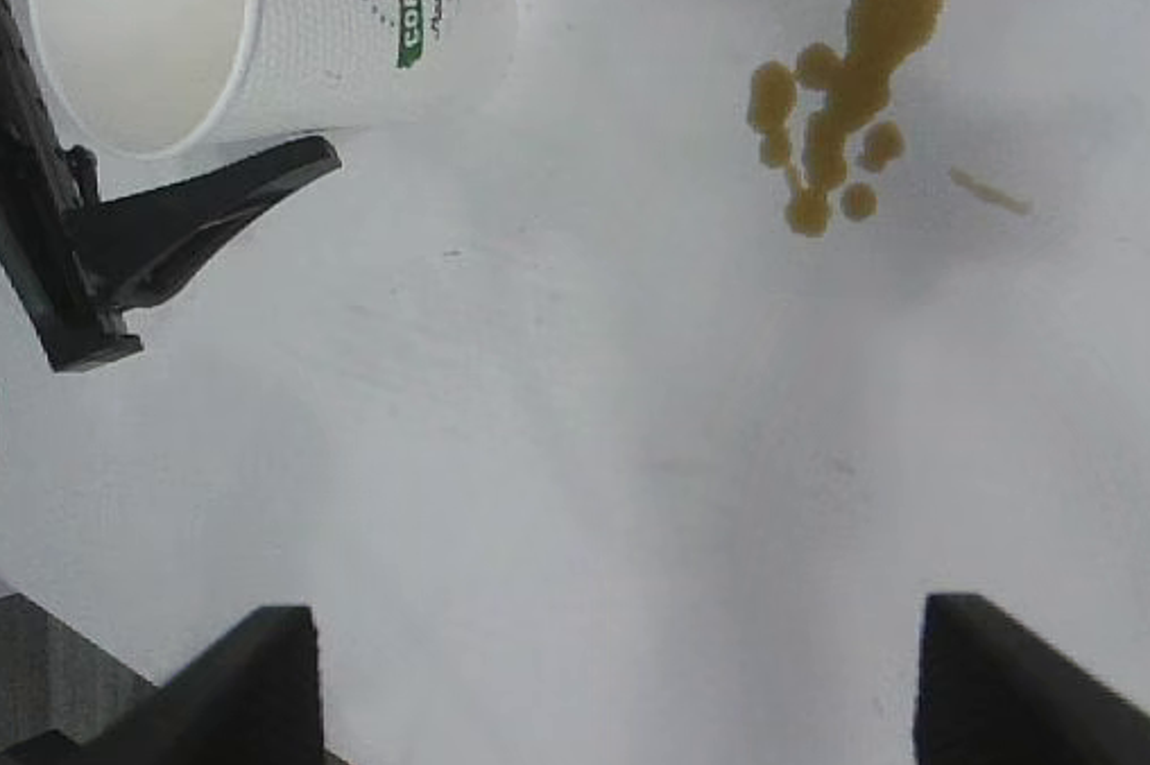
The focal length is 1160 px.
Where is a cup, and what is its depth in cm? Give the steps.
Position in the image: (213, 5)
Opposite edges: (32, 14), (515, 14)
Span in pixels = 515 − 32 = 483 px
Physical span ≈ 13.1 cm
Depth = focal length × physical span / span in pixels = 1160 × 13.1 / 483 = 31.5 cm
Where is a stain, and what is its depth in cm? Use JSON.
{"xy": [893, 16], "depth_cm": 28.8}
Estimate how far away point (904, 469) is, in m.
0.306
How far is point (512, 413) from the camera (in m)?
0.373
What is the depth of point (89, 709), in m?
1.761
